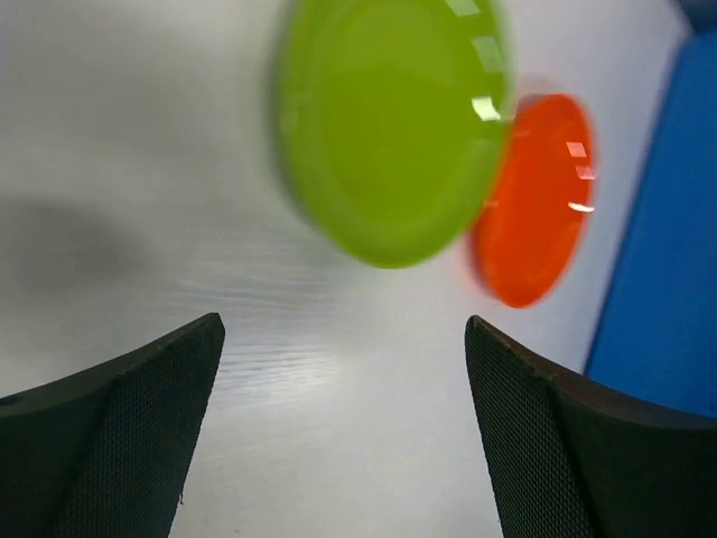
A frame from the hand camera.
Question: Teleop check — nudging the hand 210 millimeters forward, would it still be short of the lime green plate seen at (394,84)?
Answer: nope

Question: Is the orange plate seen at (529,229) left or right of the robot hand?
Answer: Right, I think.

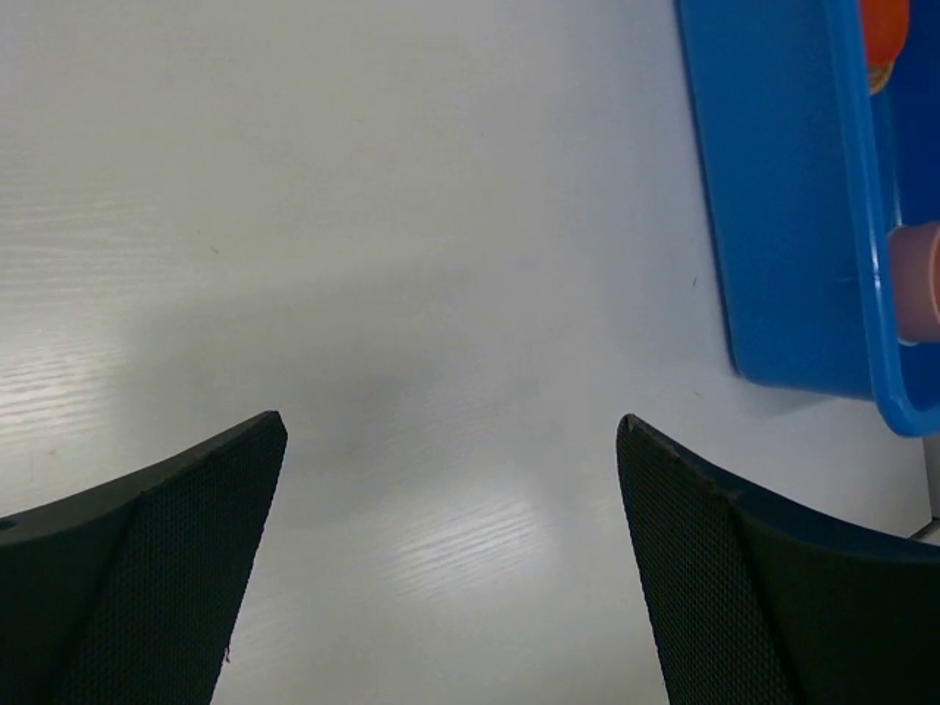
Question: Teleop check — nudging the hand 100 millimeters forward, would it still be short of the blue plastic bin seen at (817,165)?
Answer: yep

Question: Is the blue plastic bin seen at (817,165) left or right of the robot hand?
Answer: Right, I think.

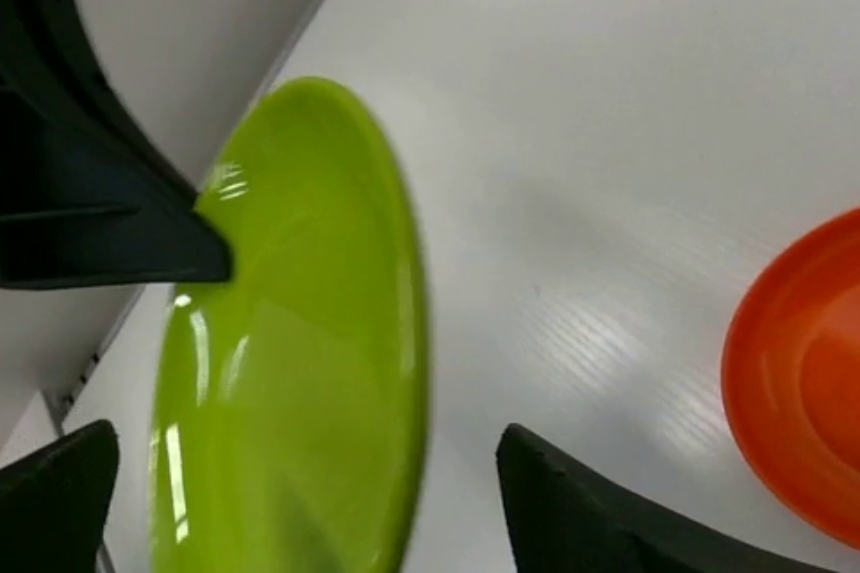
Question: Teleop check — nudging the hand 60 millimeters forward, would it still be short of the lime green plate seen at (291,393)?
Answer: nope

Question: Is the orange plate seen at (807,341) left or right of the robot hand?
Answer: Right, I think.

